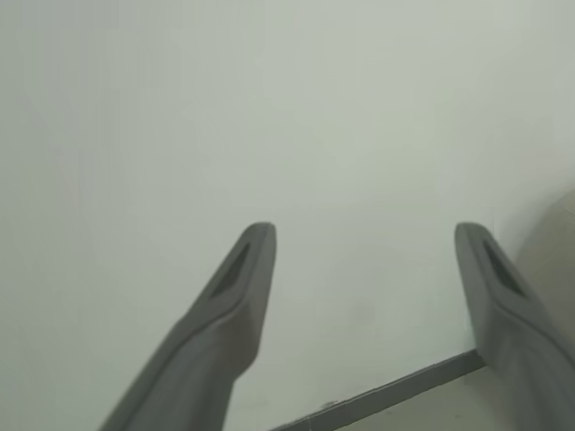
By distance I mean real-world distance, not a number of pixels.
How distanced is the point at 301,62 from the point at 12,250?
34.1 cm

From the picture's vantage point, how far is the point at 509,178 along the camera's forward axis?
0.607 metres

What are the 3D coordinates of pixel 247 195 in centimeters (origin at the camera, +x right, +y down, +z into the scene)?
(-4.3, -2.3, 53.0)

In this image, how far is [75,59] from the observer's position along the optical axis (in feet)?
1.444

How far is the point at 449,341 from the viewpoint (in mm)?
706

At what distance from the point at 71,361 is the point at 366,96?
440mm

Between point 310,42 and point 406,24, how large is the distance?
0.115 metres

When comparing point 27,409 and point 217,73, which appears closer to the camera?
point 217,73

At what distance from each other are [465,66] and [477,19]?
0.188 ft

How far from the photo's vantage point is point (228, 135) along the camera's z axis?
1.634ft

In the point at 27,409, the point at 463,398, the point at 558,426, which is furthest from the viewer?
the point at 463,398

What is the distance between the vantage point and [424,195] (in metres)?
0.585

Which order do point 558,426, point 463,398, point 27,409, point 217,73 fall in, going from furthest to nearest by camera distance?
point 463,398, point 27,409, point 217,73, point 558,426

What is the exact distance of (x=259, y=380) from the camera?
0.634 m

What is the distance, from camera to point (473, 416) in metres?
0.672

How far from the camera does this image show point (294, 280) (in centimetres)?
58.9

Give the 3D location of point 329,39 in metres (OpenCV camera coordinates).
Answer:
(0.044, -0.191, 0.478)

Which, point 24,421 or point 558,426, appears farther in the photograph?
point 24,421

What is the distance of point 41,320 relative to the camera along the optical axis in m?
0.529

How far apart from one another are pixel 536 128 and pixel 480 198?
12.7 cm

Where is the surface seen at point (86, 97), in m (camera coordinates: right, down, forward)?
(-0.186, -0.112, 0.455)

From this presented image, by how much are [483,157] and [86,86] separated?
0.472 meters

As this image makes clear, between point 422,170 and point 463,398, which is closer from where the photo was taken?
point 422,170
